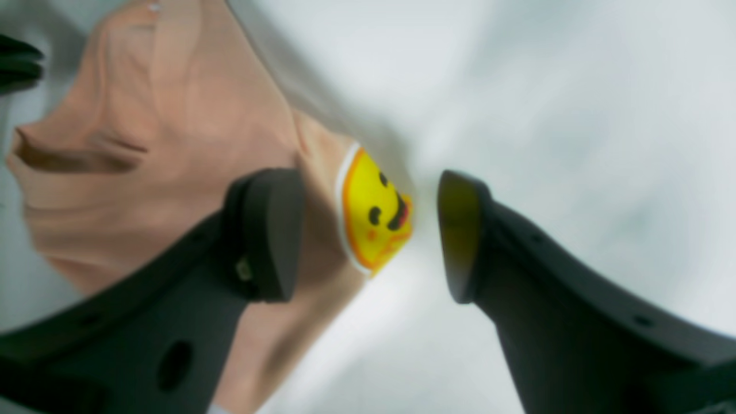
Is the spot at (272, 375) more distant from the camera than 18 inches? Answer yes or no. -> No.
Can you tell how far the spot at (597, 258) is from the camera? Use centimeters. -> 17.7 centimeters.
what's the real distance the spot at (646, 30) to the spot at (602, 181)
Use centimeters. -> 9.4 centimeters.
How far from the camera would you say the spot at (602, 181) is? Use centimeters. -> 18.0 centimeters.
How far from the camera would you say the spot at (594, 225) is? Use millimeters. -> 179 millimeters.
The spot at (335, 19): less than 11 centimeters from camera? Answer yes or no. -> No.
